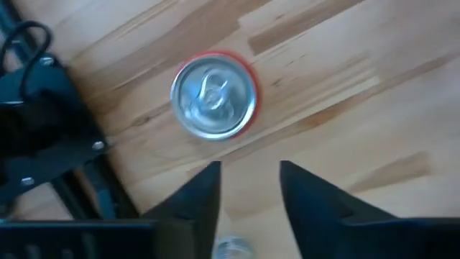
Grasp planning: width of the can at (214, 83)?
I'd say 5.7 cm.

